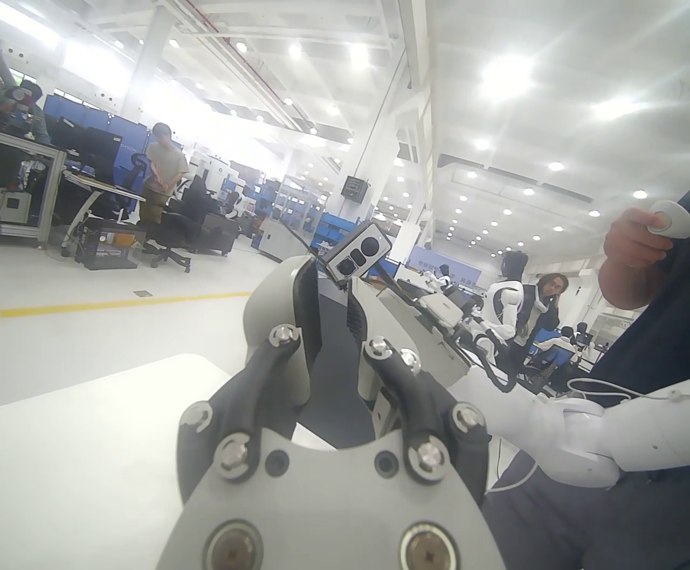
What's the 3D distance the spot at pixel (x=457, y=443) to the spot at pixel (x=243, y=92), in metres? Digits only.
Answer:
8.24
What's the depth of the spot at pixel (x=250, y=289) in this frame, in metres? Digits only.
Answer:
3.51
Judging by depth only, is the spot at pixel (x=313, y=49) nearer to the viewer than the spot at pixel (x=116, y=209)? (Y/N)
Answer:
N
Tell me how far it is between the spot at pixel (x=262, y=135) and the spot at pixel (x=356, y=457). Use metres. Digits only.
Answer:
7.86
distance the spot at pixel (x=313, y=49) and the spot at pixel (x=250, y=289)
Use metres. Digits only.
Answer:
5.17
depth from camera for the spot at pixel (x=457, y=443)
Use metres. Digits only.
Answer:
0.06
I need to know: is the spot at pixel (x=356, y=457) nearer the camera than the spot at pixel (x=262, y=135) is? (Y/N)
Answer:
Y
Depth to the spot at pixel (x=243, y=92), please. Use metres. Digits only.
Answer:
6.28
